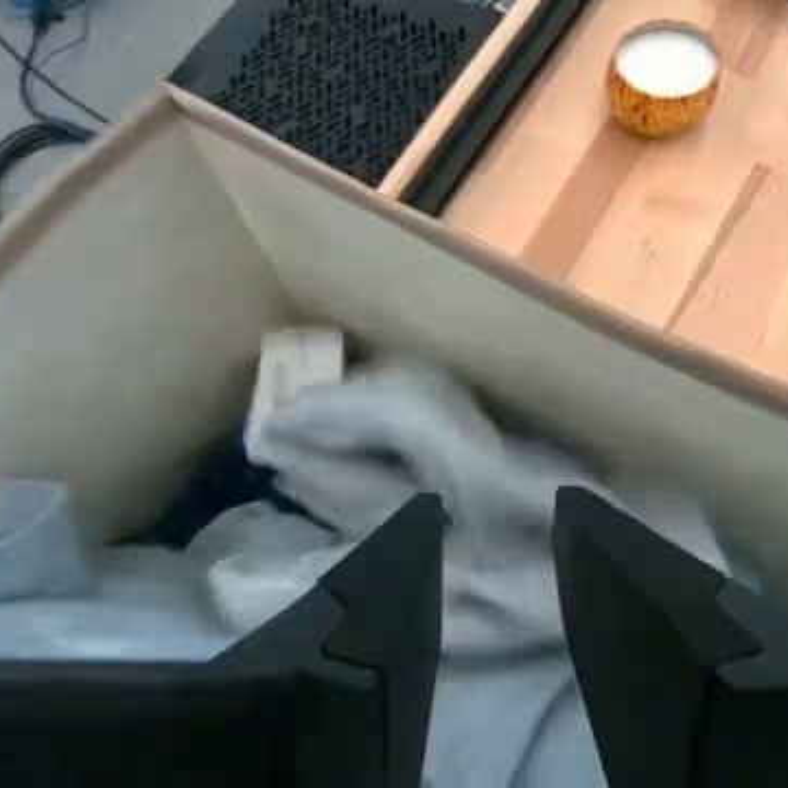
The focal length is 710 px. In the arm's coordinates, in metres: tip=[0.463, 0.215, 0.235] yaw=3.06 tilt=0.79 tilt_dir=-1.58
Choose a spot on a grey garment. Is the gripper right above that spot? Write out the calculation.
Grey garment: at (395, 462)
Where the gripper would land: (504, 659)
Error right in the picture ≈ -0.034 m
Error up in the picture ≈ 0.052 m
Picture right, in the arm's axes = (cos(yaw), sin(yaw)) = (cos(3.06), sin(3.06)) = (-0.997, 0.082)
Picture up, in the arm's axes = (-sin(yaw), cos(yaw)) = (-0.082, -0.997)
Move = error right × picture right + error up × picture up = -0.034 × (-0.997, 0.082) + 0.052 × (-0.082, -0.997) = (0.030, -0.055) m
Target = tip + move = (0.463, 0.215) + (0.030, -0.055) = (0.493, 0.160) m
Distance to move = √(0.030² + (-0.055)²) = 0.063 m
Lined up (within 0.02 m)? 0.063 ≥ 0.02, so no
